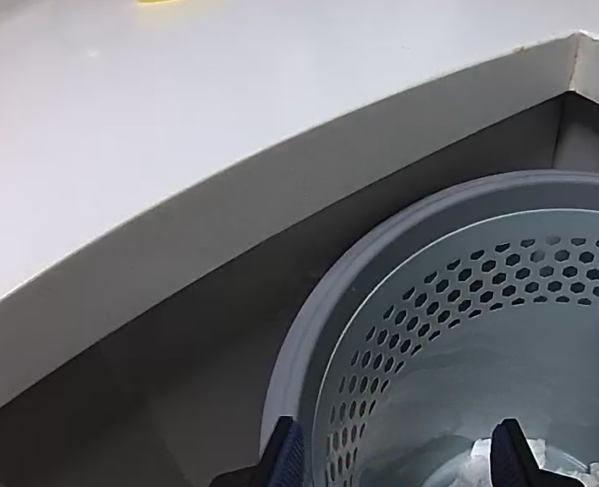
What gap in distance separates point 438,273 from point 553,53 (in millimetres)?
125

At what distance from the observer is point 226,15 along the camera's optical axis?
28.4 centimetres

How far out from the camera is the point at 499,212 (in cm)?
24.0

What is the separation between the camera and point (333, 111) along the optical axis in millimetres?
178

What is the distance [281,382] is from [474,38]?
171mm

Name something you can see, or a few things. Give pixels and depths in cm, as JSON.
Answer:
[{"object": "bin", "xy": [567, 275], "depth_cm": 26.5}]

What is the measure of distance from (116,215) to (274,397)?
0.271ft

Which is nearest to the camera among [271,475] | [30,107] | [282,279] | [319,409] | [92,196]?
[271,475]

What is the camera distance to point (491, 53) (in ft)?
0.660

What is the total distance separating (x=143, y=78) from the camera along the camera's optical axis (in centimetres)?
23.3

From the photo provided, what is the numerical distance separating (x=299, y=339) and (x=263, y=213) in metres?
0.049

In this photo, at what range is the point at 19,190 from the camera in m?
0.180

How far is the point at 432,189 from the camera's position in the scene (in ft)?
0.801

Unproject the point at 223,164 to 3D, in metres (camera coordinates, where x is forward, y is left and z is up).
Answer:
(0.163, 0.024, 0.025)

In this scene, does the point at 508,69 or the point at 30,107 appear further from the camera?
the point at 30,107

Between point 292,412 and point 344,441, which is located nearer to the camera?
point 292,412

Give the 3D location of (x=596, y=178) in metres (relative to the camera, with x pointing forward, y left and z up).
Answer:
(0.228, -0.146, 0.036)

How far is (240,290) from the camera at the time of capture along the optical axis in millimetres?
209
